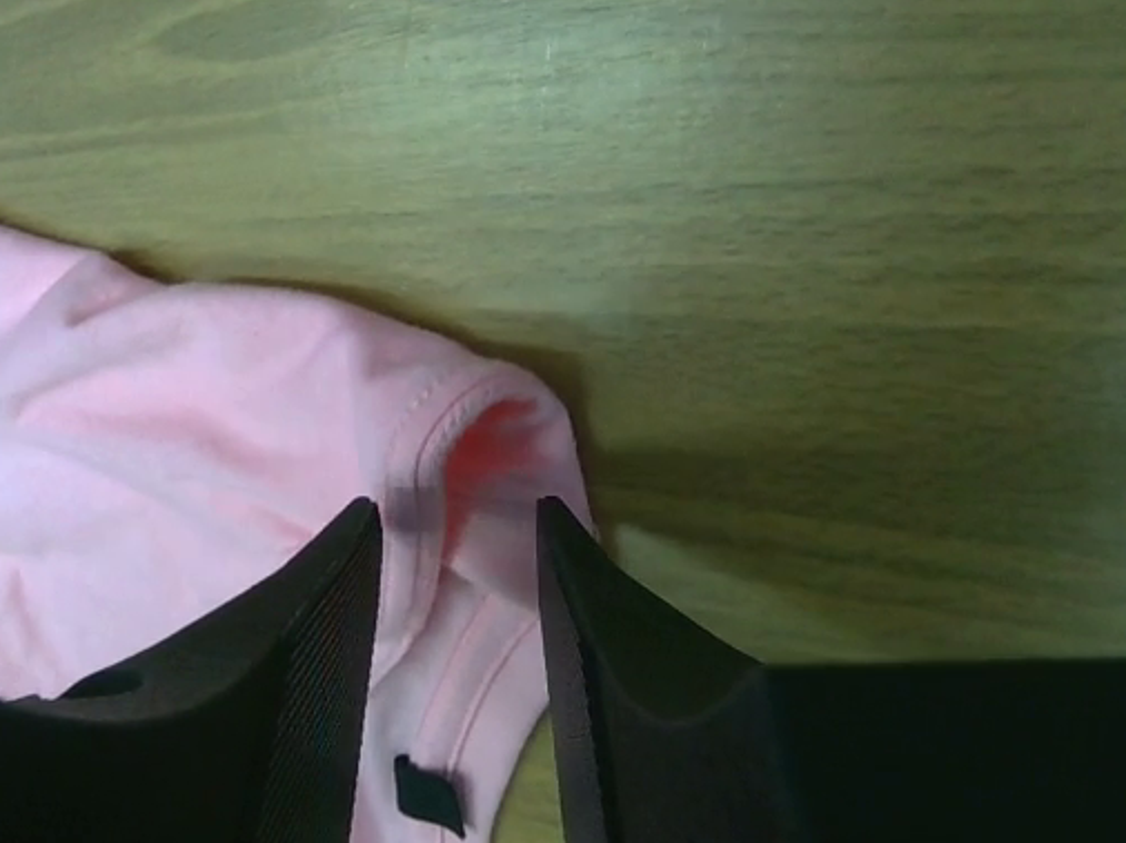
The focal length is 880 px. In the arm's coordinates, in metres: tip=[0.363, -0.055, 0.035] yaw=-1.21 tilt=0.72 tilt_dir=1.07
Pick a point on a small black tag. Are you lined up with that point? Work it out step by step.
Small black tag: at (426, 792)
Spot straight below the gripper: (487, 494)
Gap right in the image ≈ -0.021 m
Gap up in the image ≈ -0.083 m
Image right, in the arm's axes = (cos(yaw), sin(yaw)) = (cos(-1.21), sin(-1.21)) = (0.353, -0.936)
Image up, in the arm's axes = (-sin(yaw), cos(yaw)) = (0.936, 0.353)
Move = gap right × image right + gap up × image up = -0.021 × (0.353, -0.936) + (-0.083) × (0.936, 0.353) = (-0.085, -0.010) m
Goal = tip + move = (0.363, -0.055) + (-0.085, -0.010) = (0.278, -0.065) m
Distance to move = √((-0.085)² + (-0.010)²) = 0.086 m
Lined up (within 0.02 m)? 0.086 ≥ 0.02, so no
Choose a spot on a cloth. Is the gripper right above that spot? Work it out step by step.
Cloth: at (45, 452)
Spot straight below the gripper: (487, 494)
Gap right in the image ≈ -0.130 m
Gap up in the image ≈ -0.018 m, ignoring height (the point only appears above the landing spot because of the viewpoint)
Image right, in the arm's axes = (cos(yaw), sin(yaw)) = (cos(-1.21), sin(-1.21)) = (0.353, -0.936)
Image up, in the arm's axes = (-sin(yaw), cos(yaw)) = (0.936, 0.353)
Move = gap right × image right + gap up × image up = -0.130 × (0.353, -0.936) + (-0.018) × (0.936, 0.353) = (-0.063, 0.115) m
Goal = tip + move = (0.363, -0.055) + (-0.063, 0.115) = (0.300, 0.060) m
Distance to move = √((-0.063)² + 0.115²) = 0.131 m
Lined up (within 0.02 m)? 0.131 ≥ 0.02, so no
